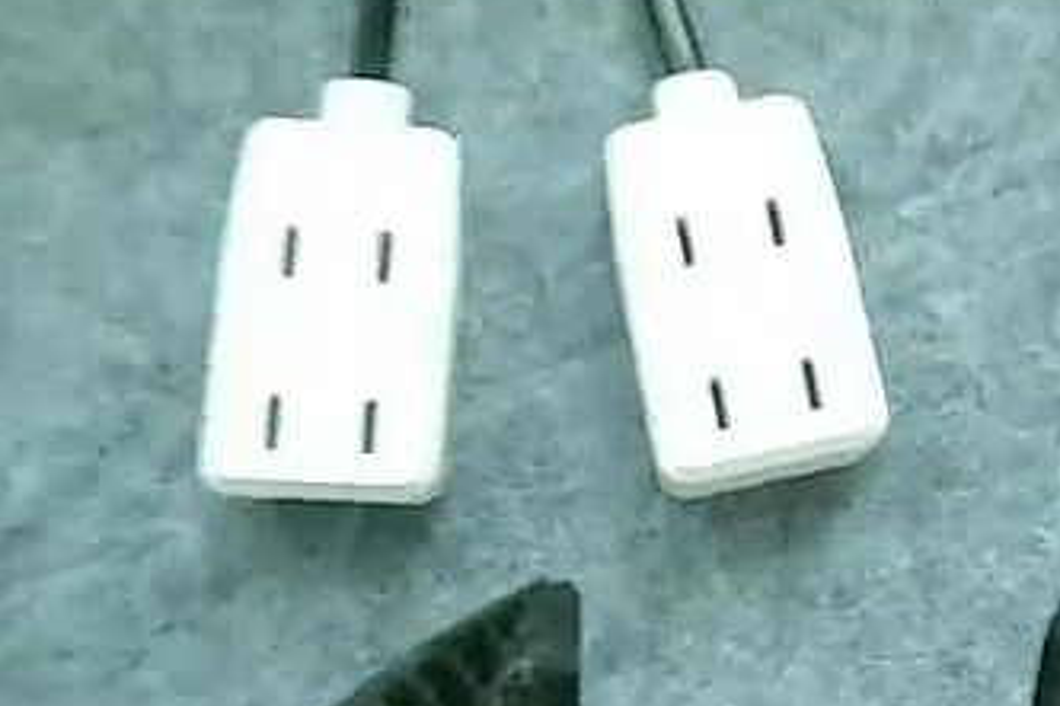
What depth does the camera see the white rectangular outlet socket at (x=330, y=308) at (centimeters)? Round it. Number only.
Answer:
19
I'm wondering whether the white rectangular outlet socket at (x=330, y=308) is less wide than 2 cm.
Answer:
no
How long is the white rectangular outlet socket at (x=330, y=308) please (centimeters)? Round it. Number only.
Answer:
6
